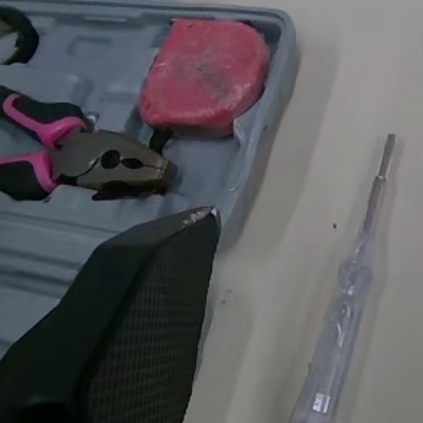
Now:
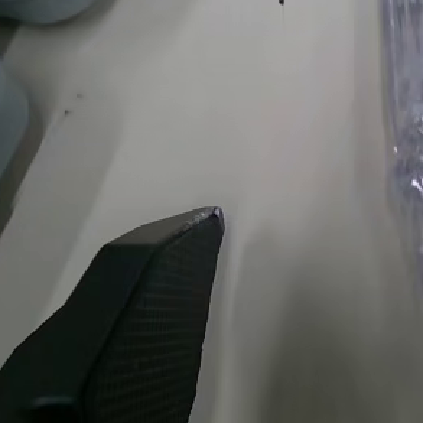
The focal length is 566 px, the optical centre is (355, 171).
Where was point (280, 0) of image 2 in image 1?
[334, 225]
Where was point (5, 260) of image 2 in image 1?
[203, 389]
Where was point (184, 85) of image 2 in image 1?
[285, 282]
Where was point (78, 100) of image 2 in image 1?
[229, 295]
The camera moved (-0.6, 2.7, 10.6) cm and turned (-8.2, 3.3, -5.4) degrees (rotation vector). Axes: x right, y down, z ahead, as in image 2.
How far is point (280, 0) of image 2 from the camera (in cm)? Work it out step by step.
Match in image 1: (334, 225)
Lens distortion: small
Without the rotation = (334, 225) rotated by (8.2, -3.3, 5.4) degrees = (300, 140)
Disparity in y = 140 − 0 = 140 px
Pixels from centre = 140 − 171 = -31 px
Depth = (focal length × move down − pixels from centre × move ahead) / disparity = (566 × 2.7 − (-31) × 10.6) / 140 = (1528.2 − (-328.6)) / 140 = 1856.8 / 140 = 13.3 cm
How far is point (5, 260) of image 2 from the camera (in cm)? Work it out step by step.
Match in image 1: (203, 389)
Lens distortion: too large to triangulate
Estimated depth ≈ 11.1 cm
